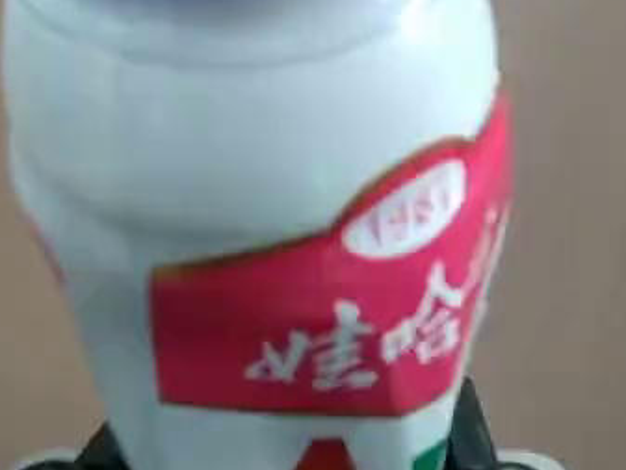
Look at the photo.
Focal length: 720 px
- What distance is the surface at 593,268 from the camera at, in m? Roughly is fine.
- approx. 0.23 m
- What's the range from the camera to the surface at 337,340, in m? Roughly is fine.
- approx. 0.07 m
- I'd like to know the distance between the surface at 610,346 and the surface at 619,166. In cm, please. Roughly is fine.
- approx. 7 cm
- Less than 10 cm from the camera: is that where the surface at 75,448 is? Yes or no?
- no
